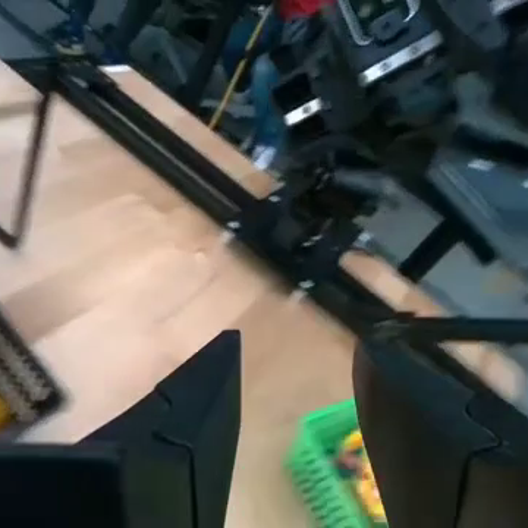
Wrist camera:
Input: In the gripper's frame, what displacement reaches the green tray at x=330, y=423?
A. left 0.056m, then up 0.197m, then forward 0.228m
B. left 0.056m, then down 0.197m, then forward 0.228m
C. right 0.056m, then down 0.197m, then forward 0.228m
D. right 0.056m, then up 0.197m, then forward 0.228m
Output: C
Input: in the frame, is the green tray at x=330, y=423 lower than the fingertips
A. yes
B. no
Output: A
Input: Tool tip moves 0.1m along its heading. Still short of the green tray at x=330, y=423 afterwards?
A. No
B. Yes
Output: B
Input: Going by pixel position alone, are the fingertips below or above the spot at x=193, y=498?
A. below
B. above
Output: B
